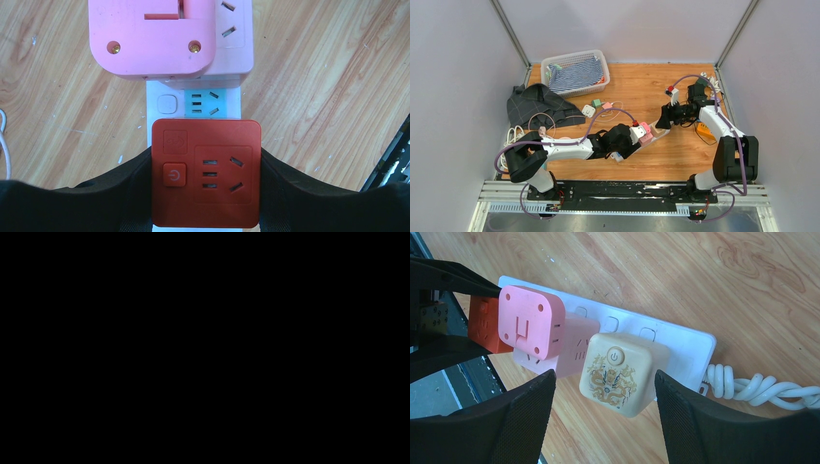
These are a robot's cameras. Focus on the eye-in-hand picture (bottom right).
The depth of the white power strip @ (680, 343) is 193 mm.
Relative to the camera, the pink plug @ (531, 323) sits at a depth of 170 mm.
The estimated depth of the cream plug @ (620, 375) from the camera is 158 mm.
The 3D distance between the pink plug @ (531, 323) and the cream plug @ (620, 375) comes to 84 mm.
